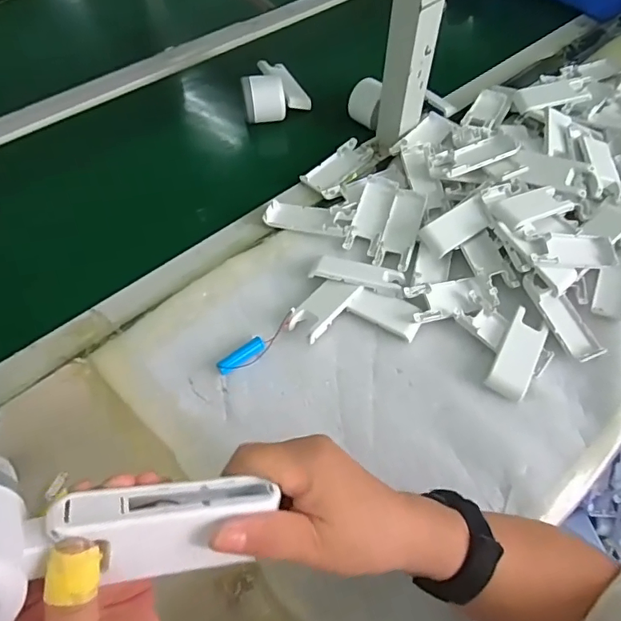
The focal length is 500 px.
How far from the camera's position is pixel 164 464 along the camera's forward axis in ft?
1.46

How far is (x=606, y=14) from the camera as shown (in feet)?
2.56

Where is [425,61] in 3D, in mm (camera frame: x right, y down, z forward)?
(133, -284, 555)

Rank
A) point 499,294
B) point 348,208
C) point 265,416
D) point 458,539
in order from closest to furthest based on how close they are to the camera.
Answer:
1. point 458,539
2. point 265,416
3. point 499,294
4. point 348,208

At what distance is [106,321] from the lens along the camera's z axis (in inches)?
20.40

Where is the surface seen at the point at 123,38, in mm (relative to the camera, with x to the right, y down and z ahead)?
(-349, -514, 959)

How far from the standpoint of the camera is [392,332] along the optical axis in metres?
0.51

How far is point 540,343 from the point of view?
1.610ft

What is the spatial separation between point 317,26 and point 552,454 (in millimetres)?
739

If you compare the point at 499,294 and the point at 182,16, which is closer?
the point at 499,294

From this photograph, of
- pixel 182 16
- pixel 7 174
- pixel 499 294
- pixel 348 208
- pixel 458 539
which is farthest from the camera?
pixel 182 16

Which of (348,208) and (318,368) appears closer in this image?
(318,368)

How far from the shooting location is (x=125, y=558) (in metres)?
0.24

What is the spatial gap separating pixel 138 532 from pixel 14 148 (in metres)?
0.74

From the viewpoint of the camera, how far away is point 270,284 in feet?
1.76

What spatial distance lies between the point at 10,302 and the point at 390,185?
2.198 ft

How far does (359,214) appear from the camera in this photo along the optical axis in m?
0.57

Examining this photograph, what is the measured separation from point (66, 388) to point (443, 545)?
14.48 inches

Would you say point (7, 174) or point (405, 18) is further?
point (7, 174)

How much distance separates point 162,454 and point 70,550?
0.23 m

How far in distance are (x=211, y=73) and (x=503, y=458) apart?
29.10 inches

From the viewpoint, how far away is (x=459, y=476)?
44.0cm

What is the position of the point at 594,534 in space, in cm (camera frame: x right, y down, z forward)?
(34.8, 27.3, 58.4)
